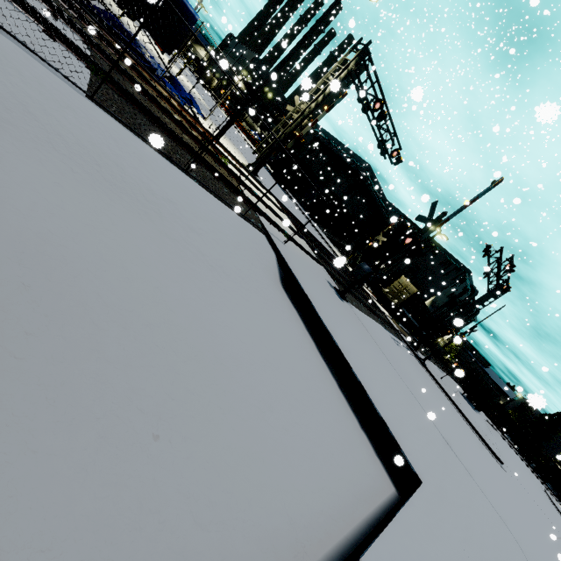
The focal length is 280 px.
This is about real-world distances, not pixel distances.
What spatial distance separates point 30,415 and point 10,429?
0.12 m

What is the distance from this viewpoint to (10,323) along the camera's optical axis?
1951 millimetres

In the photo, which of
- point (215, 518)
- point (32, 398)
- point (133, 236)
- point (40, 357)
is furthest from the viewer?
point (133, 236)

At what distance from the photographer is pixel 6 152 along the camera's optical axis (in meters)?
3.04

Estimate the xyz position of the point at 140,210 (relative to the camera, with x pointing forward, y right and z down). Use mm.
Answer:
(4473, -2229, -1111)

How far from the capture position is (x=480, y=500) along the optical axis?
277 inches

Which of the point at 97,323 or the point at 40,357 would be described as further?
the point at 97,323

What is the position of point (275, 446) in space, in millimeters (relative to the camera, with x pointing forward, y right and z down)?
(3232, -56, 1914)

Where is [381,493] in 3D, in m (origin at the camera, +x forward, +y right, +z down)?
(4.41, 1.59, 3.34)

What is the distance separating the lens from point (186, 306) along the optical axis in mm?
3678

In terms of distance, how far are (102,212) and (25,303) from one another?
6.13ft

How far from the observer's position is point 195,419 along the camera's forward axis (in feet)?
8.55

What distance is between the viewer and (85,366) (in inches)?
84.7

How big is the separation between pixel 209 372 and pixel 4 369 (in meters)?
1.76

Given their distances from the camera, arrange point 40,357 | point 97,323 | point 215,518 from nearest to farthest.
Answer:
point 40,357 < point 215,518 < point 97,323

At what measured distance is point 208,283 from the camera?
15.0ft

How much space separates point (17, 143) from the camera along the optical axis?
3273 millimetres

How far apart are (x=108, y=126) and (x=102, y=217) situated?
2364mm

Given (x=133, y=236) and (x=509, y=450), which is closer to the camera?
(x=133, y=236)

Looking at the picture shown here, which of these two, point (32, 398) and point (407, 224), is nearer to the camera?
point (32, 398)

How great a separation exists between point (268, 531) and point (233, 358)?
181 centimetres

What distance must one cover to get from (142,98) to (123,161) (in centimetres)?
440

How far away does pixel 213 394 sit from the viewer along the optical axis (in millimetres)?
3012
